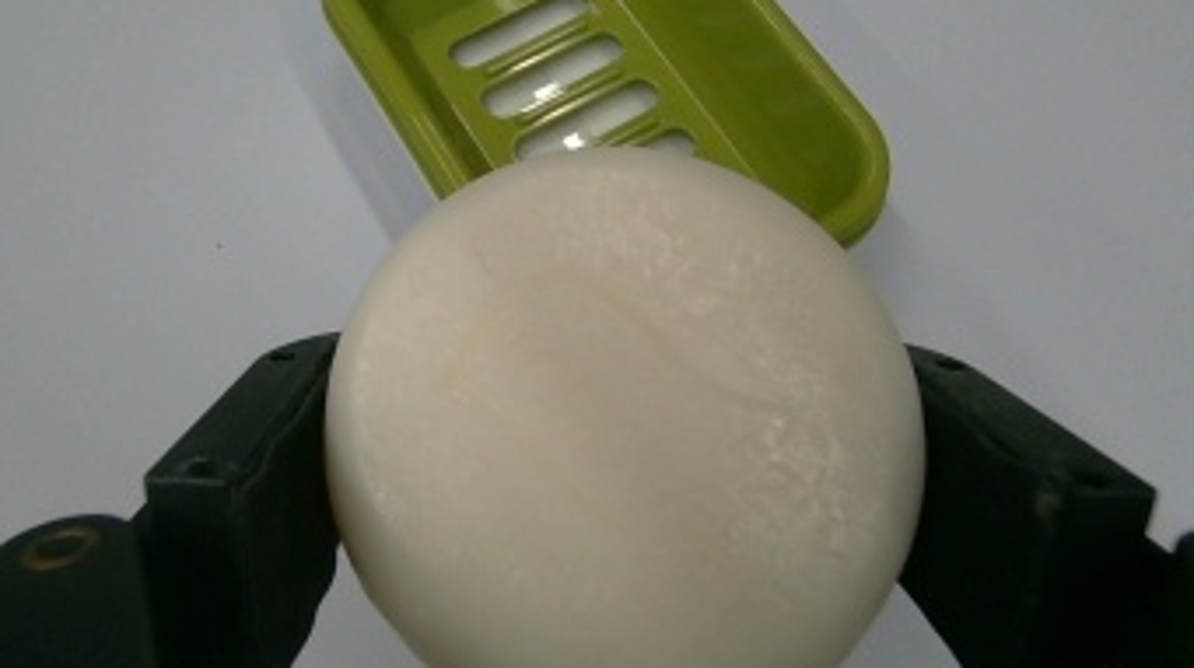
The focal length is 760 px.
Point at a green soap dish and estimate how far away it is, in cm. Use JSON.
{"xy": [551, 26], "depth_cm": 20.6}
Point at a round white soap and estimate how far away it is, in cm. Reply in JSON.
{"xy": [628, 456], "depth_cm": 7.1}
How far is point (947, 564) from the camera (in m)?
0.08
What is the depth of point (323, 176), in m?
0.20
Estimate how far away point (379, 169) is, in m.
0.20
